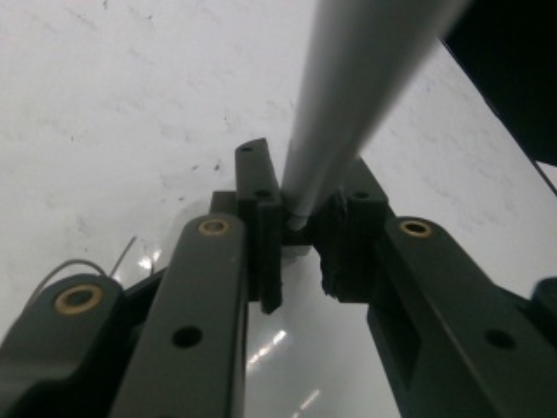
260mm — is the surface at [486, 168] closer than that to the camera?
Yes.

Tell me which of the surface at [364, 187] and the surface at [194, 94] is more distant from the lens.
The surface at [194, 94].

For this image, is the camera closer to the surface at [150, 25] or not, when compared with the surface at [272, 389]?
No.

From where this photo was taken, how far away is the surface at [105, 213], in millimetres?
Approx. 99mm.

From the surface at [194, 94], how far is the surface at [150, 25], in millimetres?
Approx. 29mm.

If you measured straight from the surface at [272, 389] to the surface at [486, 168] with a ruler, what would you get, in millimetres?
Approx. 161mm.

